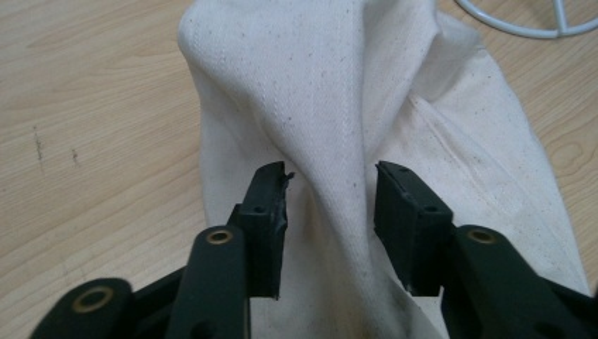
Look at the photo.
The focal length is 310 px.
[request] Point (203, 180) and the bag seen at (339, 106): which of them is farther from the lens?
[reply] Point (203, 180) sits farther back.
[request] Point (55, 242) and point (495, 170): which of them is farther from the lens?
[reply] Point (55, 242) sits farther back.
[request] Point (334, 116) and point (476, 116): which of them is farther from the lens?
[reply] Point (476, 116) sits farther back.
